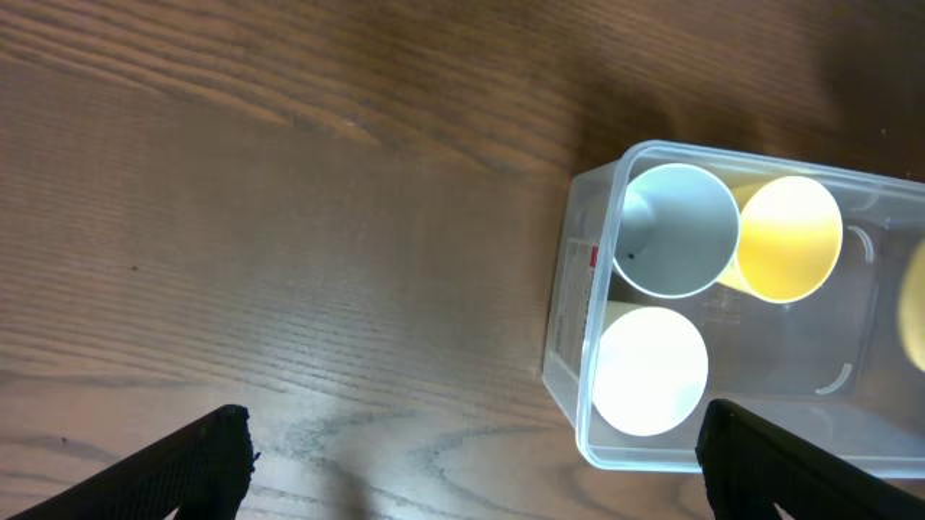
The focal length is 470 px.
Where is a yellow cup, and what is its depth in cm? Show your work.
Location: (782, 266)
Opposite edges: (774, 302), (792, 177)
Span in pixels = √((792 - 774)² + (302 - 177)²) = 126 px
Real span ≈ 7.7 cm
Distance = focal length × real span / span in pixels = 470 × 7.7 / 126 = 28.7 cm
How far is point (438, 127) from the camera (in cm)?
32.5
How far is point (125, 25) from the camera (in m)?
0.285
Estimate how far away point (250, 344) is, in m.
0.319
